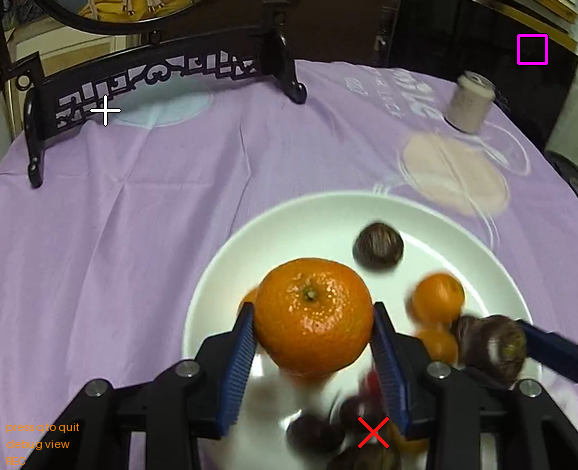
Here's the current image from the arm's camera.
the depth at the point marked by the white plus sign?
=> Around 14.1 inches
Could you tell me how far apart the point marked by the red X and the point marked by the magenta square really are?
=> Around 58.0 inches
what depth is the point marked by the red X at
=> Around 6.0 inches
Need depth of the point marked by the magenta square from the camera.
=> Around 33.4 inches
